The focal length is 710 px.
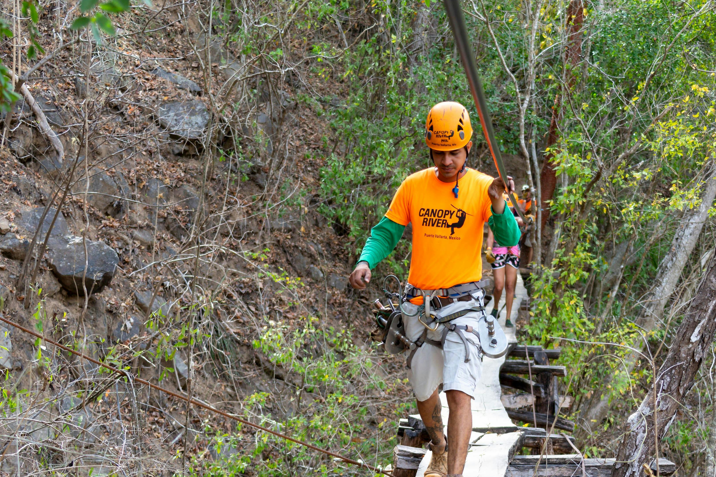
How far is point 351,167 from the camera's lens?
11.0 m

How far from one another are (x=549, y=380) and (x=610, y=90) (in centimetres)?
648

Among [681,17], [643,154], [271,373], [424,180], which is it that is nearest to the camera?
[424,180]

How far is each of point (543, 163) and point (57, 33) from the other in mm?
8822

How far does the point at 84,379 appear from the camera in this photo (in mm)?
4885

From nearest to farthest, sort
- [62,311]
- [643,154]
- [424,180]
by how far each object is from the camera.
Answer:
[424,180] → [62,311] → [643,154]

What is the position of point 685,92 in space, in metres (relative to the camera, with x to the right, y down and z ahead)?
(5.35, -2.40, 11.29)

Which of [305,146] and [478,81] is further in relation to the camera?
[305,146]

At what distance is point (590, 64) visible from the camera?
11675mm

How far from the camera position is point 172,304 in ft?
20.0

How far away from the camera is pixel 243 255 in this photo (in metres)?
6.92

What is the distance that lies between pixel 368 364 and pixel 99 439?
350 cm

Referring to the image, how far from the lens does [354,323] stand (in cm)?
1082

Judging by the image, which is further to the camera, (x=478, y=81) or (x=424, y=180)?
(x=424, y=180)

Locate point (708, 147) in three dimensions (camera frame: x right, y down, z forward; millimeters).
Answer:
(5239, -1359, 10274)

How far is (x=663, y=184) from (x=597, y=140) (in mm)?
2376

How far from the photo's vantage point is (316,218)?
11540mm

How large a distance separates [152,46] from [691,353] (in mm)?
7799

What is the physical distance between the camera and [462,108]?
3920 millimetres

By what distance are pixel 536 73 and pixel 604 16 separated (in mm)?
1513

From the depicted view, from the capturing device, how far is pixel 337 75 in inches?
496

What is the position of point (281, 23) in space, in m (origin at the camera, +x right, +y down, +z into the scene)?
(-0.92, -2.61, 8.82)
